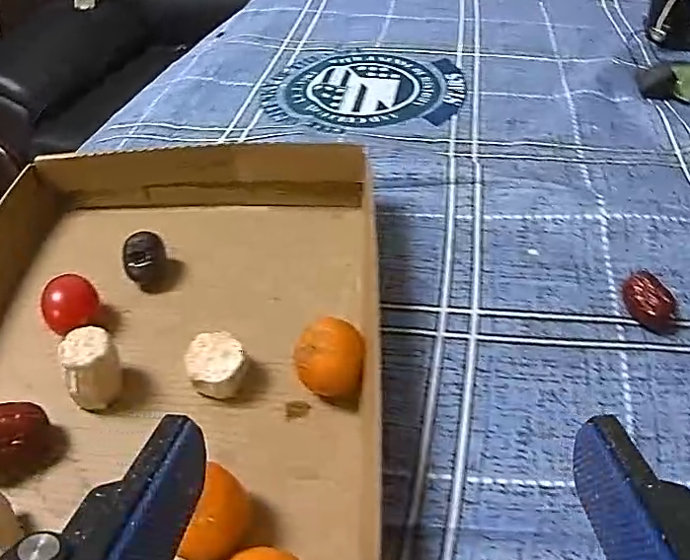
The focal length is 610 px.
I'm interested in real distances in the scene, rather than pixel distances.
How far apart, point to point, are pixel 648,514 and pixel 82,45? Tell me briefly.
About 155.0 centimeters, straight-line.
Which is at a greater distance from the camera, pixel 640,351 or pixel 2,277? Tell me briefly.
Probably pixel 2,277.
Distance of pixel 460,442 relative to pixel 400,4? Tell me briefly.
approx 48.9 centimeters
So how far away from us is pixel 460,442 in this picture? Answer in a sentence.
I'd estimate 23.7 centimeters.
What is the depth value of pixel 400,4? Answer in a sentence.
It's about 57.9 centimeters away.
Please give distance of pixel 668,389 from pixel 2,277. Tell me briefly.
34.3 centimeters
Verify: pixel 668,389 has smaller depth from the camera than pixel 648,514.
no
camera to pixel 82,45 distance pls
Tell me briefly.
132.1 centimeters or so.
